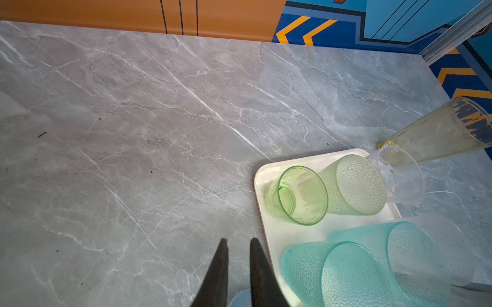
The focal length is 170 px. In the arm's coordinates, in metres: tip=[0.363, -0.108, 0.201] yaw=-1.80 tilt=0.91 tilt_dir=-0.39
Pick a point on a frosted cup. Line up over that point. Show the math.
Frosted cup: at (334, 274)
Where the gripper would land: (213, 240)
Offset right in the picture ≈ 0.109 m
Offset up in the picture ≈ -0.026 m
Picture right, in the arm's axes = (cos(yaw), sin(yaw)) = (cos(-1.80), sin(-1.80)) = (-0.227, -0.974)
Picture up, in the arm's axes = (-sin(yaw), cos(yaw)) = (0.974, -0.227)
Move = offset right × picture right + offset up × picture up = 0.109 × (-0.227, -0.974) + (-0.026) × (0.974, -0.227) = (-0.050, -0.100) m
New position = tip + move = (0.363, -0.108) + (-0.050, -0.100) = (0.313, -0.208) m
Length of the move = √((-0.050)² + (-0.100)²) = 0.112 m
Lined up before moving (within 0.02 m)? 0.112 ≥ 0.02, so no
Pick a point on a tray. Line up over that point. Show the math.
Tray: at (284, 234)
Where the gripper would land: (213, 240)
Offset right in the picture ≈ 0.116 m
Offset up in the picture ≈ 0.006 m
Picture right, in the arm's axes = (cos(yaw), sin(yaw)) = (cos(-1.80), sin(-1.80)) = (-0.227, -0.974)
Picture up, in the arm's axes = (-sin(yaw), cos(yaw)) = (0.974, -0.227)
Move = offset right × picture right + offset up × picture up = 0.116 × (-0.227, -0.974) + 0.006 × (0.974, -0.227) = (-0.020, -0.114) m
New position = tip + move = (0.363, -0.108) + (-0.020, -0.114) = (0.343, -0.222) m
Length of the move = √((-0.020)² + (-0.114)²) = 0.116 m
Lined up before moving (within 0.02 m)? 0.116 ≥ 0.02, so no
